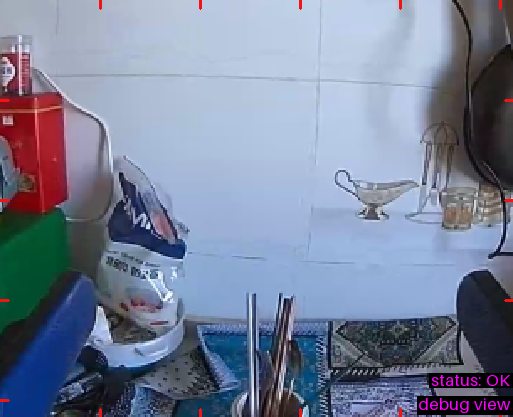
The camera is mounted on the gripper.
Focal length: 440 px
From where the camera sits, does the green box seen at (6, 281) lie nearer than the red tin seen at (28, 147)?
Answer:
yes
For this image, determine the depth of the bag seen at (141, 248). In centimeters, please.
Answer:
62.0 cm
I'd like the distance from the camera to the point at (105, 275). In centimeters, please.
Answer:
65.3 cm
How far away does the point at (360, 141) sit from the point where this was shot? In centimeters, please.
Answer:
64.1 cm
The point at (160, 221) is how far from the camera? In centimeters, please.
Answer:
59.5 cm
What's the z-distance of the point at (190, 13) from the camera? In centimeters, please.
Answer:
60.8 cm
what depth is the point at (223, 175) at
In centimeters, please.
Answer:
68.5 cm
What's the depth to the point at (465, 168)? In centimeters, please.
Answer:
63.5 cm
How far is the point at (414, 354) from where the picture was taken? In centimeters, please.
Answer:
72.2 cm
